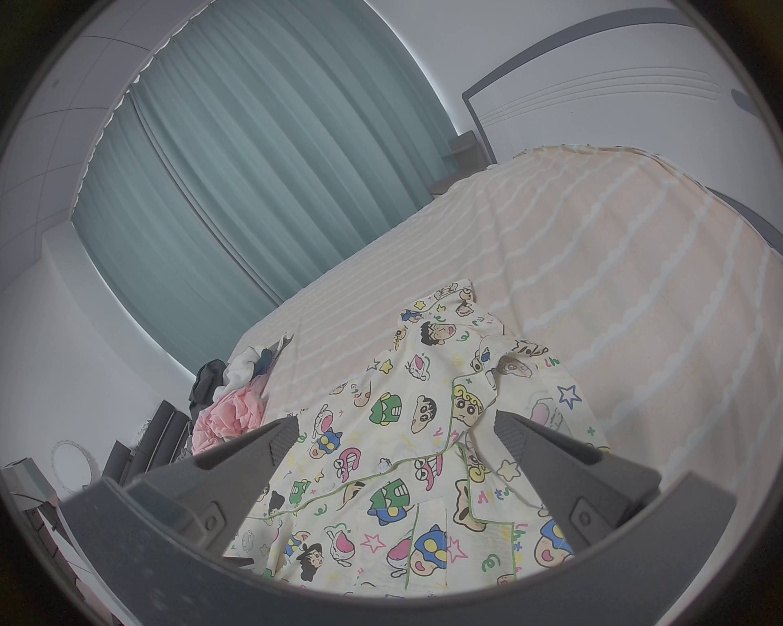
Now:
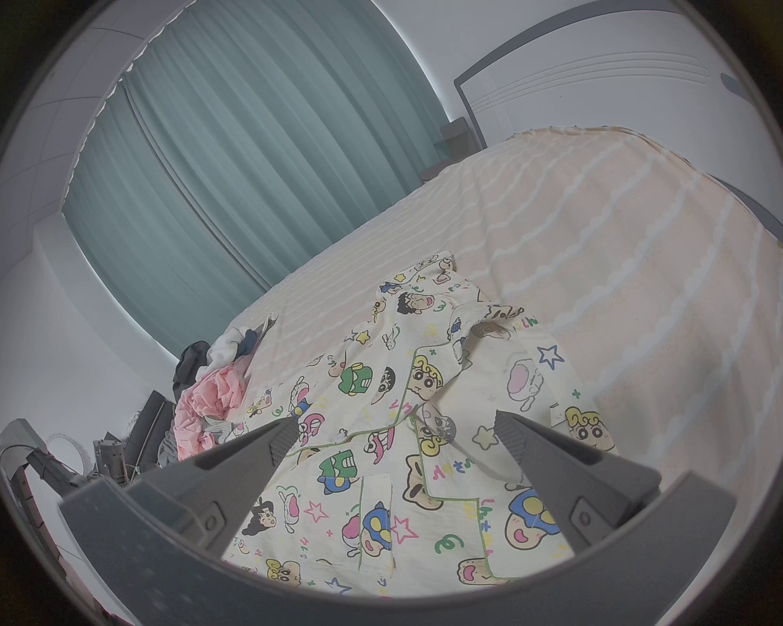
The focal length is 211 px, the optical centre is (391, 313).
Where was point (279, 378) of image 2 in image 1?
[300, 402]
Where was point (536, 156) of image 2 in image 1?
[551, 180]
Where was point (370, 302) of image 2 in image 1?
[391, 329]
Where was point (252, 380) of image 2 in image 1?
[270, 401]
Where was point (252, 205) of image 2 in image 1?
[264, 220]
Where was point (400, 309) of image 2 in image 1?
[424, 340]
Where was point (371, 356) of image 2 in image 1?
[397, 385]
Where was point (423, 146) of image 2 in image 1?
[432, 160]
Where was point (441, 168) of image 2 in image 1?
[450, 183]
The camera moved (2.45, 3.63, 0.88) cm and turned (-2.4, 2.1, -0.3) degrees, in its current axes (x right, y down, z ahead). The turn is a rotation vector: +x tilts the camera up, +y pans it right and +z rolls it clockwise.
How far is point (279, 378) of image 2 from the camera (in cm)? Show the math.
Same point in image 1: (300, 402)
Lens distortion: too large to triangulate
Depth by eye ~ 41.2 cm
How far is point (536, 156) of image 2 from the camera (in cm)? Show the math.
Same point in image 1: (551, 180)
Lens distortion: too large to triangulate
Depth by eye ~ 33.2 cm
